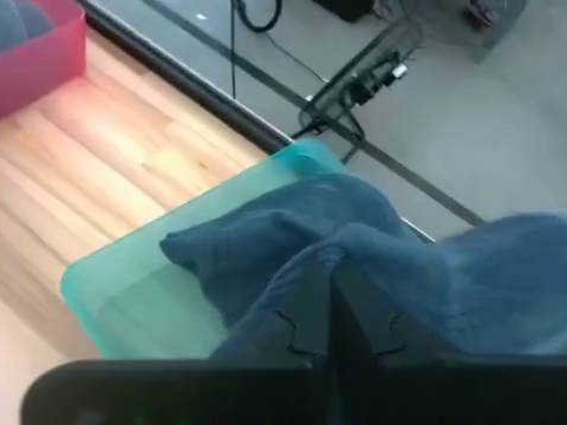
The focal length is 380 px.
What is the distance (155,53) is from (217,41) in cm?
151.7

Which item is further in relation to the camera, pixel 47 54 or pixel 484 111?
pixel 484 111

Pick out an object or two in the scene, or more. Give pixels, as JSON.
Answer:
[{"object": "blue hat", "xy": [371, 270]}]

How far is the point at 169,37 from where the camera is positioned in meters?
1.798

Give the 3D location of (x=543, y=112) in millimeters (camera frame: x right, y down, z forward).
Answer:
(1542, -591, 2213)

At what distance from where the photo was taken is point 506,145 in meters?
1.965

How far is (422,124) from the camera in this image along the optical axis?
1886 millimetres

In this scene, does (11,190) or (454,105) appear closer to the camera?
(11,190)

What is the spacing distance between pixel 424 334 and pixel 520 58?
9.959ft

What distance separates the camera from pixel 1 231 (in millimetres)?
333

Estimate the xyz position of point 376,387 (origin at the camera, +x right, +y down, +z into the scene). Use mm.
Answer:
(15, 29, 62)

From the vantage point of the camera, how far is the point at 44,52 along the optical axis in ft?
1.247

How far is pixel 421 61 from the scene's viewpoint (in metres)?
2.173

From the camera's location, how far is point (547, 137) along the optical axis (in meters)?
2.092

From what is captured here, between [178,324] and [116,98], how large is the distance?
0.278 meters

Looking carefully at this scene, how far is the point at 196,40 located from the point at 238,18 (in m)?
0.298

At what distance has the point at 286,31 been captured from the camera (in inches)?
79.46

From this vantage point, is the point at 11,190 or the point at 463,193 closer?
the point at 11,190
